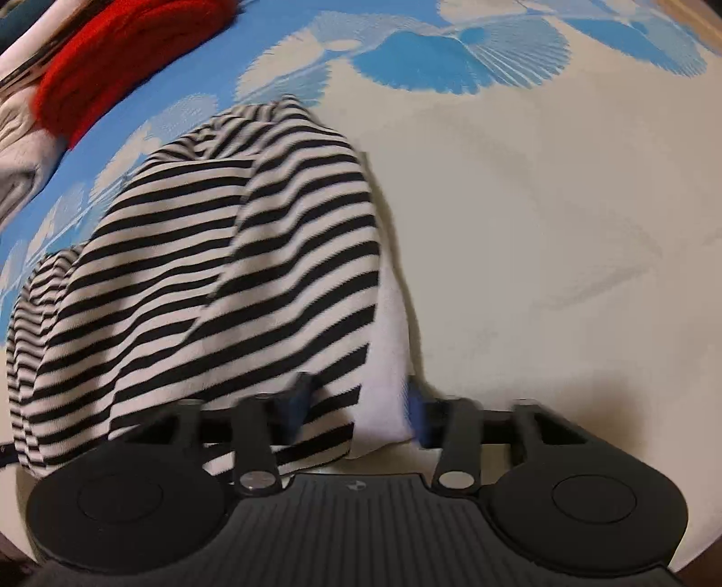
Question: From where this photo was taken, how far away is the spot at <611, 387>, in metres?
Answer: 0.134 metres.

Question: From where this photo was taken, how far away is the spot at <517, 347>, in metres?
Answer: 0.157 metres.

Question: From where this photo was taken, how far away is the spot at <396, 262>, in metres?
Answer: 0.193 metres.

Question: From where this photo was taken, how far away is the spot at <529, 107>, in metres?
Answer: 0.212 metres.

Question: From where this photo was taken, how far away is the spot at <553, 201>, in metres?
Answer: 0.180 metres.

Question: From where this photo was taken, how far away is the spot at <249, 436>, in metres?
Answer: 0.072 metres.

